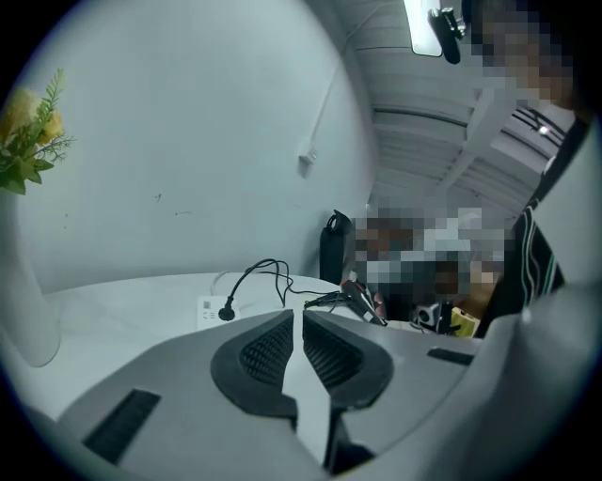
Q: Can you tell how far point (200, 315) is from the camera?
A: 0.243 metres.
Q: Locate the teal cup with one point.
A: No teal cup in this image.
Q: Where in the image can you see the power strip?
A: (210, 306)
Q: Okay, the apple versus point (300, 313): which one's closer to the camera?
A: Can't see any apple.
